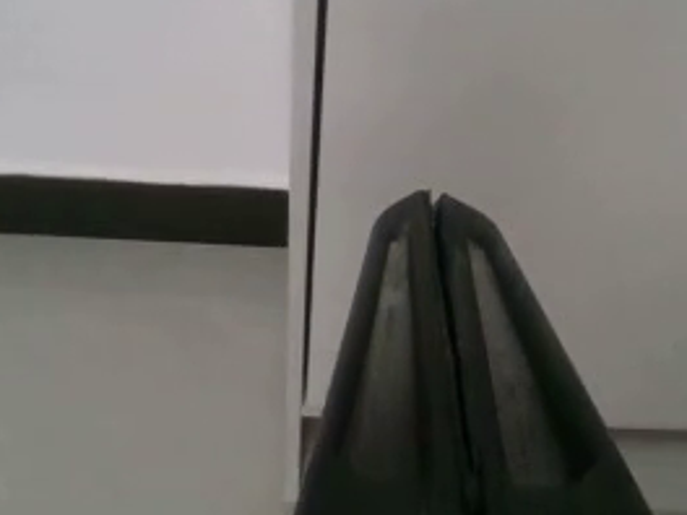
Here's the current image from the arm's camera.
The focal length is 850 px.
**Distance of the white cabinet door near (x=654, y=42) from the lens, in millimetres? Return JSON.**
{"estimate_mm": 298}

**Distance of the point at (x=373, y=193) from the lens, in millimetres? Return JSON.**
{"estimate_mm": 351}

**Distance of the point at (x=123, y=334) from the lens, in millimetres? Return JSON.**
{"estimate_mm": 656}

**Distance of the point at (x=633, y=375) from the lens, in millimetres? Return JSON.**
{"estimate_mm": 458}

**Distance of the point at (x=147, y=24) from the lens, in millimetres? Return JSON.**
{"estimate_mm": 577}

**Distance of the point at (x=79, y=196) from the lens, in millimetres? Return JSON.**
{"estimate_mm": 678}

